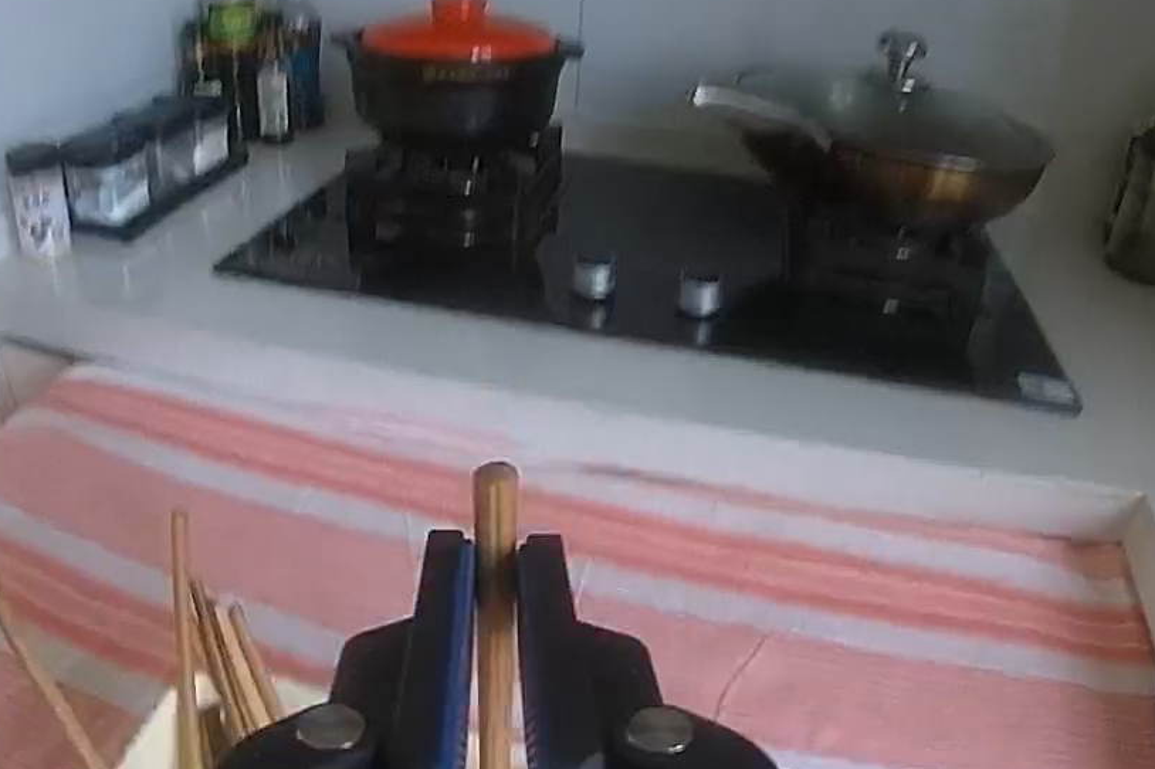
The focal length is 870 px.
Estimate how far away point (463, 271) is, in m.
0.765
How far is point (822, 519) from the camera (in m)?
0.559
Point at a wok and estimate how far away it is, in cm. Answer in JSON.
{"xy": [886, 139], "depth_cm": 62.7}
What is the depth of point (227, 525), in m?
0.547
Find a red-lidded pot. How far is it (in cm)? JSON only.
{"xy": [444, 75], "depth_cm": 76.2}
